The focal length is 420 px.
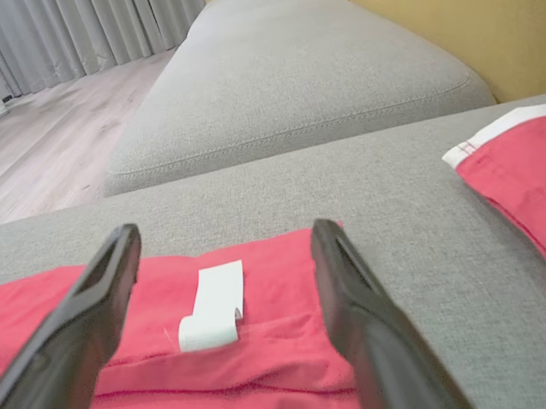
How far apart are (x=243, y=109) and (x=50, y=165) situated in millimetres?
1441

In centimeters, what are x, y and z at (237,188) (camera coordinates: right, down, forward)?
(-3.0, -1.3, 35.2)

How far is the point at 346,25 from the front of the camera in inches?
33.05

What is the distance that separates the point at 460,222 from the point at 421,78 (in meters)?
0.37

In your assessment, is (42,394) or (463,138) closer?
(42,394)

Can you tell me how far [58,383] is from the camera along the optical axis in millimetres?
65

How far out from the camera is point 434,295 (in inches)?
8.20

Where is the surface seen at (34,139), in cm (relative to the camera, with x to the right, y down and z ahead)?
(-129.7, -35.9, 216.4)

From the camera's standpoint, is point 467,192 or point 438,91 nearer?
point 467,192

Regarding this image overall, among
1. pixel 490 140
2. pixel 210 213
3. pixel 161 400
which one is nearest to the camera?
pixel 161 400

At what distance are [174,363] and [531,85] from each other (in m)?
0.54

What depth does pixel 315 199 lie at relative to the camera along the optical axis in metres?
0.30

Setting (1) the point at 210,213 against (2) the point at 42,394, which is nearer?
(2) the point at 42,394

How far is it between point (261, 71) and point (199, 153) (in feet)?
0.69

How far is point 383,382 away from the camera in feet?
0.23

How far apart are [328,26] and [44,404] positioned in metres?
0.89

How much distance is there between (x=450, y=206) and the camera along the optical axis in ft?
0.86

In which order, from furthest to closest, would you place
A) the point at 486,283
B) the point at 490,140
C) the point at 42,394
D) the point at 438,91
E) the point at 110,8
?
the point at 110,8 > the point at 438,91 > the point at 490,140 > the point at 486,283 > the point at 42,394

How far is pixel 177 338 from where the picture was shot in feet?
0.63

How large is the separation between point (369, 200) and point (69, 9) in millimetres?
3752

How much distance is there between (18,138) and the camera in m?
2.29

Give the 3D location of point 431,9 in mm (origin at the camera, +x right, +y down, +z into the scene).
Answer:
(269, -334, 753)

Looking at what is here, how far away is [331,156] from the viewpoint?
0.37 metres
